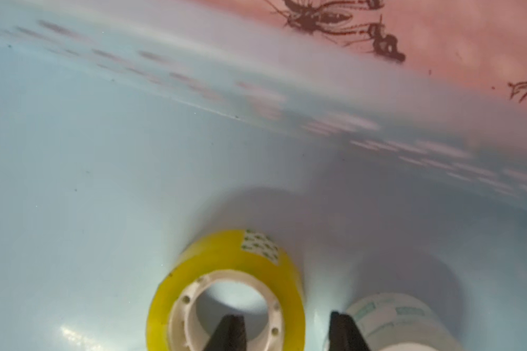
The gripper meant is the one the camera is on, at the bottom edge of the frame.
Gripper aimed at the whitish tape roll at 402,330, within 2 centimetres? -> no
